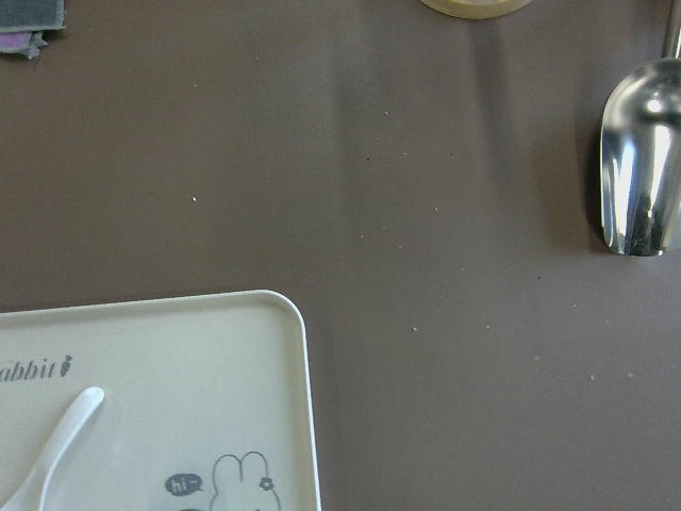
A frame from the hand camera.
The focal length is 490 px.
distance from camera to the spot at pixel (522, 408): 37cm
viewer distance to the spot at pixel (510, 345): 38cm
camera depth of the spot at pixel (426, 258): 40cm
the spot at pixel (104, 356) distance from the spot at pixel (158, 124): 20cm
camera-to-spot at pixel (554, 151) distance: 41cm
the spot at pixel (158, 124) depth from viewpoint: 43cm
